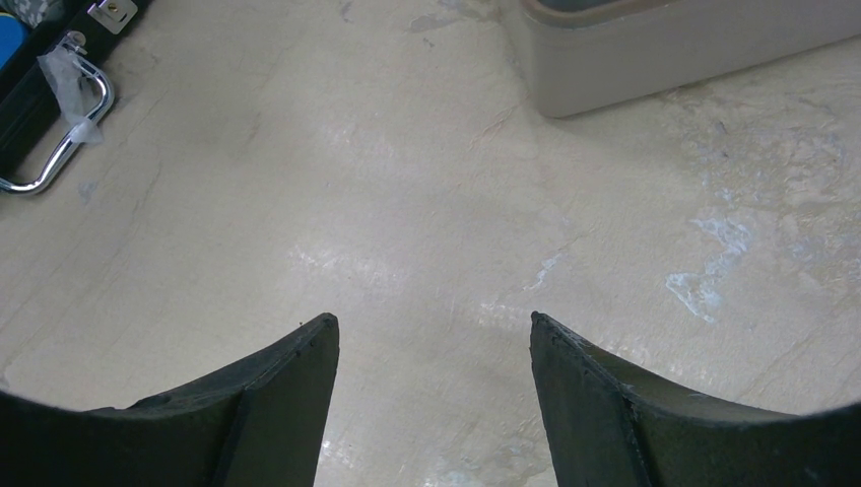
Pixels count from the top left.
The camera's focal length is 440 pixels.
How far must the jaws travel forward to reach the level of the chrome latch at (115,20)? Use cm. Leave out the unit.
Answer: 26.8
teleop check: sideways distance from claw to the chrome handle at (19,188)? Use cm. Leave out the unit. Use signs: + is right.
Answer: -30.3
Determine the axial distance between the fingertips and the chrome handle at (19,188). Use cm. Leave out the unit.
Answer: 16.8
What lateral offset do the fingertips have to make up to be aligned with the chrome latch at (115,20)? Use cm. Leave out the unit. Use signs: + is right.
Answer: -24.1
